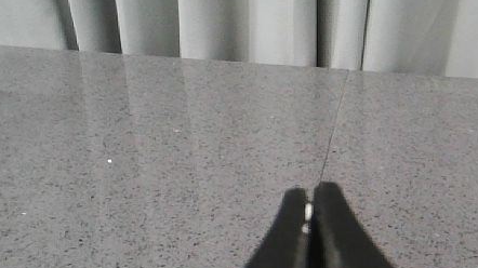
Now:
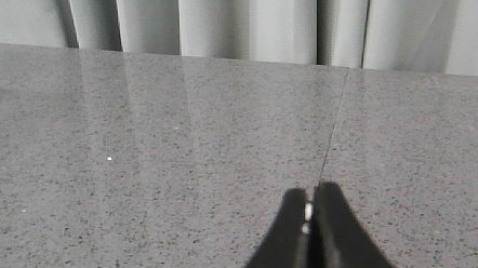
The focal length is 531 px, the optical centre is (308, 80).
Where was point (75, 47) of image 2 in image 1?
[75, 49]
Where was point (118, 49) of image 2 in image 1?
[118, 51]
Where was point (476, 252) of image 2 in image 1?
[475, 255]
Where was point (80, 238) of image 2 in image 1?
[80, 241]
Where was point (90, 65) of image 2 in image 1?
[90, 67]
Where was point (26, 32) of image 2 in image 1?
[26, 35]
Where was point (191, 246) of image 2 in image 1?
[191, 249]
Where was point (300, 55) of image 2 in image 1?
[299, 57]
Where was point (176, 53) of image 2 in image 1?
[176, 55]
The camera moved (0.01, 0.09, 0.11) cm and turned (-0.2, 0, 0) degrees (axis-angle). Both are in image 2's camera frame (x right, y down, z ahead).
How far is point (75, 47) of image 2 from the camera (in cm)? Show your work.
Same point in image 1: (75, 49)
Lens distortion: small
With the camera's turn undone = (75, 49) rotated by (0.2, 0, 0) degrees = (75, 47)
Parallax in x = 75 − 75 = 0 px, too small to triangulate
Depth ≈ 76.3 cm
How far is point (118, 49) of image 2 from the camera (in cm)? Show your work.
Same point in image 1: (118, 51)
Lens distortion: small
With the camera's turn undone = (118, 51) rotated by (0.2, 0, 0) degrees = (118, 49)
Parallax in x = 118 − 118 = 0 px, too small to triangulate
Depth ≈ 77.7 cm
